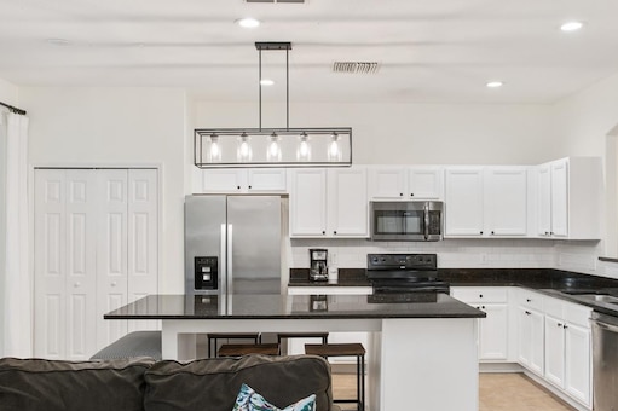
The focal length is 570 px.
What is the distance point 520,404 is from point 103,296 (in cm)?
387

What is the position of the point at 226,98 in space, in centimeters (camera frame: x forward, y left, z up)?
(592, 84, 110)

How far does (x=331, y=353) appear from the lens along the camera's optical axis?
3750 mm

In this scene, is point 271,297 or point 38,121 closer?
point 271,297

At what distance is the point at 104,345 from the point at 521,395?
383 centimetres

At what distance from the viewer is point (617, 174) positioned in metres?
5.08

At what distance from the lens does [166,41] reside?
4.07 m

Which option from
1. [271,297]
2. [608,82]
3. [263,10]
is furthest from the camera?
[608,82]

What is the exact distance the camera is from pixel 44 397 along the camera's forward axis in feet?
7.24

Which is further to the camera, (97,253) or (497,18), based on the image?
(97,253)

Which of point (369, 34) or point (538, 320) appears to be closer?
point (369, 34)

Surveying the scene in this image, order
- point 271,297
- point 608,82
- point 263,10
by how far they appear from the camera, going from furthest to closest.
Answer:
point 608,82 → point 271,297 → point 263,10

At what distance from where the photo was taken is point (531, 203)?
575 cm

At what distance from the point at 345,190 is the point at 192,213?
4.98ft

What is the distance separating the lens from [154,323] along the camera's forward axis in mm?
5409

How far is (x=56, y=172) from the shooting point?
552 cm

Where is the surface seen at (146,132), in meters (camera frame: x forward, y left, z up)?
(5.51, 1.55, 0.70)

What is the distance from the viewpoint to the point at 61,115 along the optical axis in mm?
5507

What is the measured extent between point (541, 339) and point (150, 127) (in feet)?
13.4

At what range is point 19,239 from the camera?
522 centimetres

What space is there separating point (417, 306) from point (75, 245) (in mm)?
3467

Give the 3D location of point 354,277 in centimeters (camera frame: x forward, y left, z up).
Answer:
(606, -49, -77)

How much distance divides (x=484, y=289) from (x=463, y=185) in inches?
42.1
